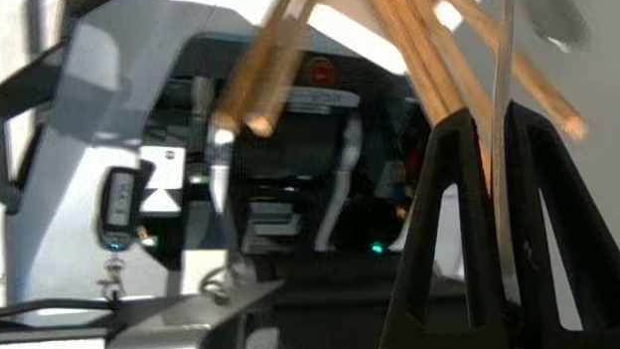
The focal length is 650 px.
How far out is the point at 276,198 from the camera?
2.711ft

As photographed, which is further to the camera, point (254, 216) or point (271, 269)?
point (254, 216)

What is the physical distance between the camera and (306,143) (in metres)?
0.764

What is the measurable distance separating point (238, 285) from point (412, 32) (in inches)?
10.72

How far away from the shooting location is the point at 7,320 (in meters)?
0.407

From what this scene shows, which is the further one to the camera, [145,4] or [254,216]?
[254,216]

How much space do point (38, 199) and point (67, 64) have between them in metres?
0.162

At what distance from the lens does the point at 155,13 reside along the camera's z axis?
1.999ft

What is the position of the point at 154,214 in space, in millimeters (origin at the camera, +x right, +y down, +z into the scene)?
(-176, 46, 805)

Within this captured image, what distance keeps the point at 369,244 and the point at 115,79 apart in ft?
1.297

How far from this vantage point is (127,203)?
0.490 metres

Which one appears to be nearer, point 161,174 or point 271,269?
point 271,269

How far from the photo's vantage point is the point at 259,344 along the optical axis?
42.4cm

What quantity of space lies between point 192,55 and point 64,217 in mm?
231

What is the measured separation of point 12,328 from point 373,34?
0.274 metres

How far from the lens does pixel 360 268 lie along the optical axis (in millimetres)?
536

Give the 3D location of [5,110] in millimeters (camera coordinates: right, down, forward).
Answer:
(-288, -62, 690)

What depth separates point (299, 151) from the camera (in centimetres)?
77.2

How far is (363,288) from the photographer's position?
489 millimetres

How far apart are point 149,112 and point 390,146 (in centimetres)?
29.7

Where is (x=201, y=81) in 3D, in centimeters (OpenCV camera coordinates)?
(-11.1, -9.9, 72.0)
